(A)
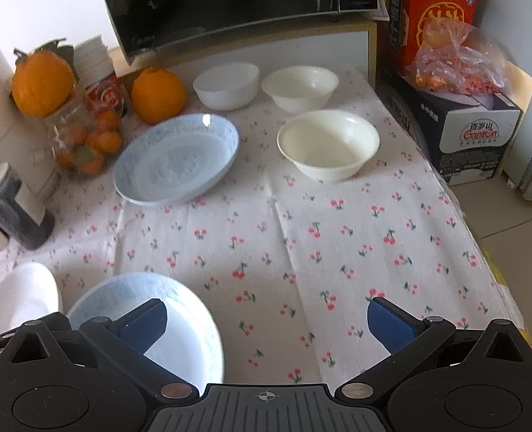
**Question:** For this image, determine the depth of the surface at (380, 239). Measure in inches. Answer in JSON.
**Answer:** {"answer_in": 11.5}

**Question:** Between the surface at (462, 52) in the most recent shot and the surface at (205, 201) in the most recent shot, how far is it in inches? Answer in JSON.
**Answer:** {"answer_in": 24.4}

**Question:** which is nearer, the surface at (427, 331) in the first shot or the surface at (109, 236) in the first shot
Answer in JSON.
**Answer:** {"answer": "surface at (427, 331) in the first shot"}

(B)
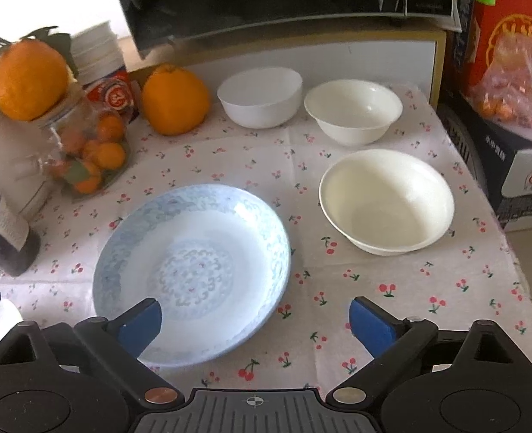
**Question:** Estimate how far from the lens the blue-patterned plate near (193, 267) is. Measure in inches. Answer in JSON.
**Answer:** {"answer_in": 11.0}

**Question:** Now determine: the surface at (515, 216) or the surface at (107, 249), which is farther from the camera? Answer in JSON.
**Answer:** {"answer": "surface at (515, 216)"}

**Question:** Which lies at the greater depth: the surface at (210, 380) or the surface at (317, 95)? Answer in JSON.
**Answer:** {"answer": "surface at (317, 95)"}

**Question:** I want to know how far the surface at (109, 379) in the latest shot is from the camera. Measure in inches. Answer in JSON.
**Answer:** {"answer_in": 2.4}

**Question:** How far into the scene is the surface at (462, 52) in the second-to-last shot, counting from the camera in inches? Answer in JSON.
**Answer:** {"answer_in": 19.9}

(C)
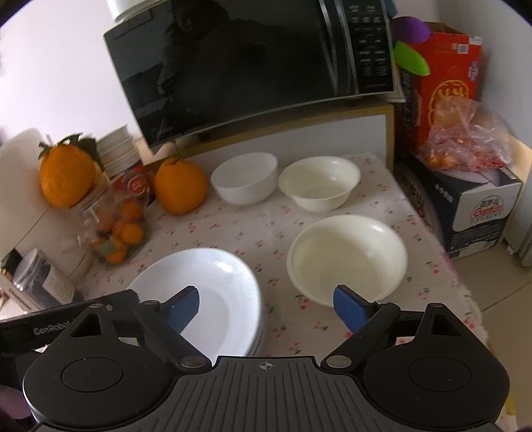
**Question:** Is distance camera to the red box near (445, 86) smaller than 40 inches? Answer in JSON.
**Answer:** {"answer": true}

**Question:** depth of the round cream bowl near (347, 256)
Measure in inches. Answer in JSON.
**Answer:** {"answer_in": 10.7}

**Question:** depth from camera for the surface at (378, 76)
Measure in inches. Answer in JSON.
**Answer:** {"answer_in": 12.7}

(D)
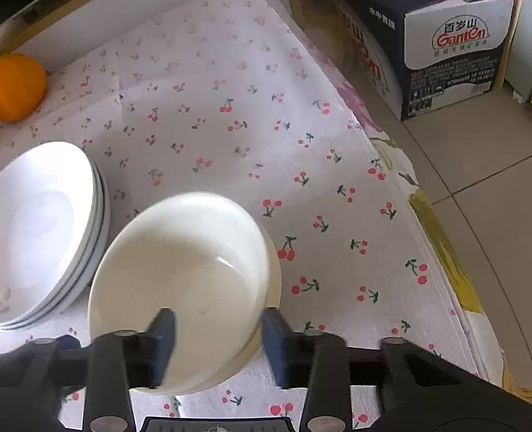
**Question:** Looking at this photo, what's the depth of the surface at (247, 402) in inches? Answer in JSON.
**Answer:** {"answer_in": 8.1}

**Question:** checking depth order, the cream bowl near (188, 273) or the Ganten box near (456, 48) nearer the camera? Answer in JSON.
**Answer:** {"answer": "cream bowl"}

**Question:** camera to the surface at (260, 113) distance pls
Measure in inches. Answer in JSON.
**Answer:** {"answer_in": 12.4}

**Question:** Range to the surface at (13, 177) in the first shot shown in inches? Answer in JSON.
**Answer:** {"answer_in": 12.2}

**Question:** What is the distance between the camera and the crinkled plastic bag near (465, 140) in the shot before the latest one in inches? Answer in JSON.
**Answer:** {"answer_in": 15.8}

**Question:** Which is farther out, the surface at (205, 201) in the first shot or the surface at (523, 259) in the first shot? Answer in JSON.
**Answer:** {"answer": "surface at (523, 259) in the first shot"}

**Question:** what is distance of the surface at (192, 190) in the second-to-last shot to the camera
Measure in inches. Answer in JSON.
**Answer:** {"answer_in": 15.7}

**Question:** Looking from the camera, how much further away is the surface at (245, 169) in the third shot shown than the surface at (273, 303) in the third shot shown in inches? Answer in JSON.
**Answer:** {"answer_in": 6.7}

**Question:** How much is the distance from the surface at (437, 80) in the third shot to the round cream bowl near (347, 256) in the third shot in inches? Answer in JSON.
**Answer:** {"answer_in": 19.5}

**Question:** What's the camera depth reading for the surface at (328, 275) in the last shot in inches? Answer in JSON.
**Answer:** {"answer_in": 9.3}

